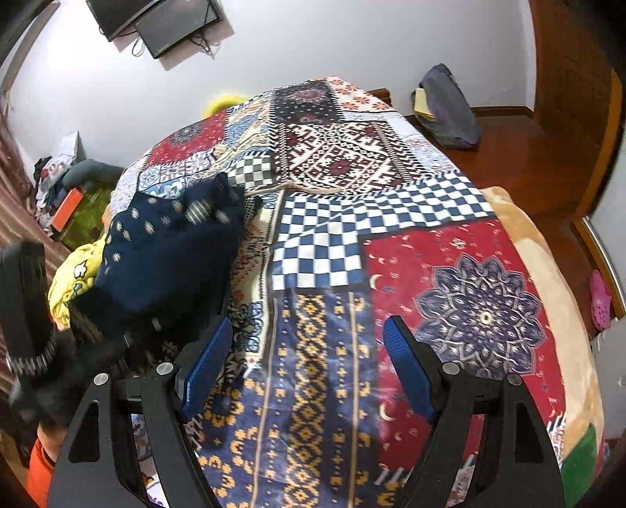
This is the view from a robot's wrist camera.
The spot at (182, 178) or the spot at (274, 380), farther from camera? spot at (182, 178)
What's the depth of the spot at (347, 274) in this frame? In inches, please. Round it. 8
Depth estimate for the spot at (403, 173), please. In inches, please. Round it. 12
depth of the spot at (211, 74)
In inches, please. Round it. 35
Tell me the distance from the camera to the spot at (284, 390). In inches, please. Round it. 7
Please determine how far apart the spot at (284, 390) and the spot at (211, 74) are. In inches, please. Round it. 53
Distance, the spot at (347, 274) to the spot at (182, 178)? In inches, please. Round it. 18
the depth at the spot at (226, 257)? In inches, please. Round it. 8
